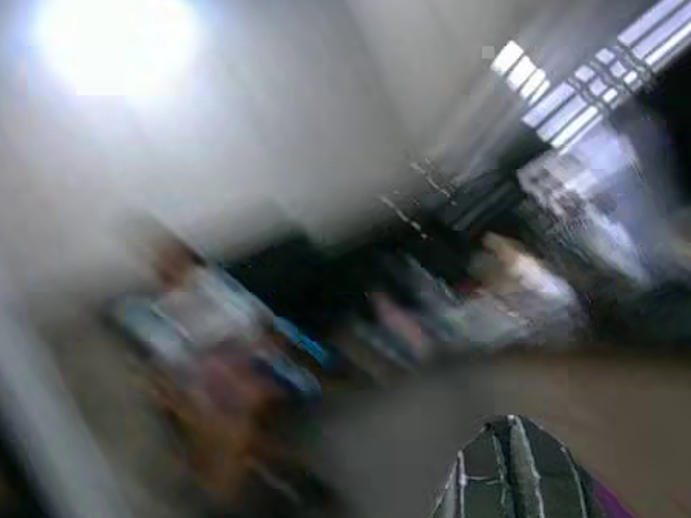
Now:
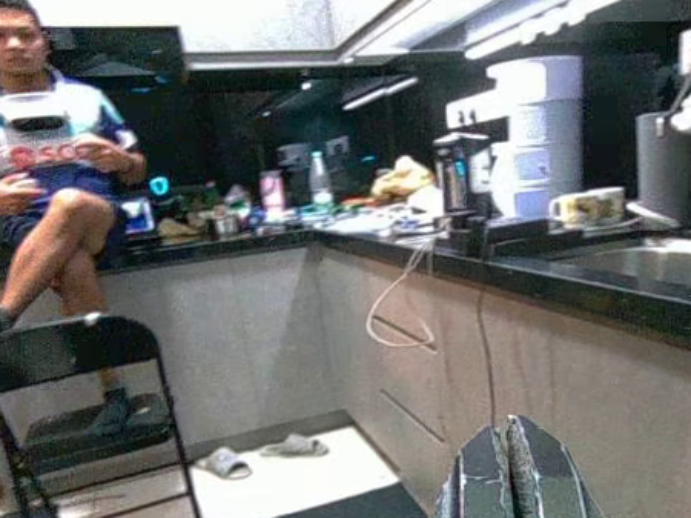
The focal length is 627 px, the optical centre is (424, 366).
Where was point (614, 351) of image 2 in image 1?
out of view
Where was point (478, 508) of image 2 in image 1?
on the gripper
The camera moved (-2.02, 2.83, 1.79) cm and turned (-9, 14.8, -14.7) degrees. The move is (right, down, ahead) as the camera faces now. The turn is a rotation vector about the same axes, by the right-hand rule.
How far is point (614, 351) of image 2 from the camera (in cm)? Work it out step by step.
Match in image 1: out of view, so can't triangulate
Depth ≈ 88.9 cm
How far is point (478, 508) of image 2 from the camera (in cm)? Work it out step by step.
Match in image 1: it moves with the camera, so can't triangulate
Depth ≈ 8.2 cm
